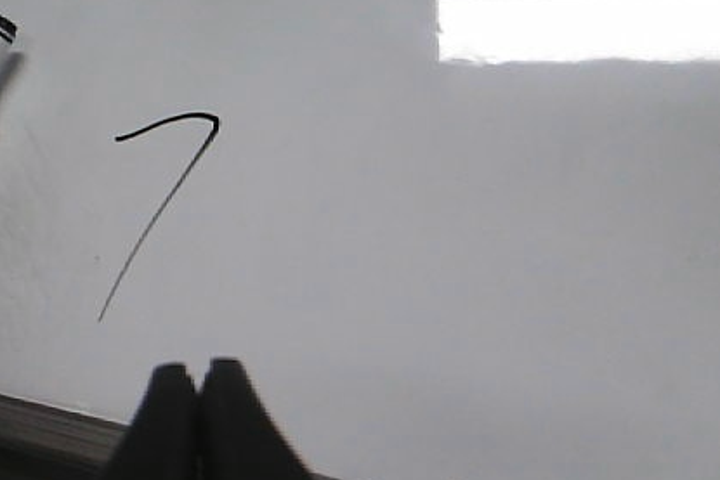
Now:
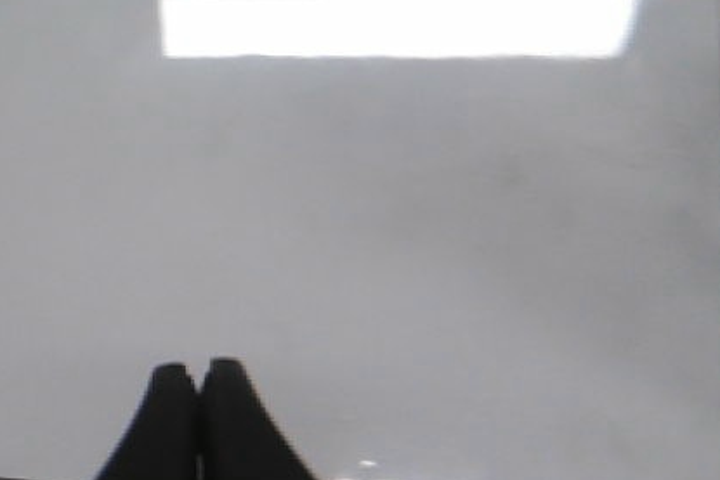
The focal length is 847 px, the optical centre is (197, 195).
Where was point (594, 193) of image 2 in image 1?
out of view
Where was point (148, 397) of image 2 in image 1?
on the gripper
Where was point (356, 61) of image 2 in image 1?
out of view
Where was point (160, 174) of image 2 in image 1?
[498, 183]
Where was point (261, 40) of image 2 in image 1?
[616, 44]
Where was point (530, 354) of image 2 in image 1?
out of view
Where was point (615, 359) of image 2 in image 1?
out of view
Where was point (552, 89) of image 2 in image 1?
out of view
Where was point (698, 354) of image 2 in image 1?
out of view
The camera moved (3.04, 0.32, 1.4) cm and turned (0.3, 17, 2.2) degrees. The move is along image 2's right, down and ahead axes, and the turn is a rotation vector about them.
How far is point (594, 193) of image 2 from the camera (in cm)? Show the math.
Match in image 1: out of view, so can't triangulate
Depth ≈ 32.0 cm
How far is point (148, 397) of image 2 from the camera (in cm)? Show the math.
Match in image 1: it moves with the camera, so can't triangulate
Depth ≈ 10.3 cm
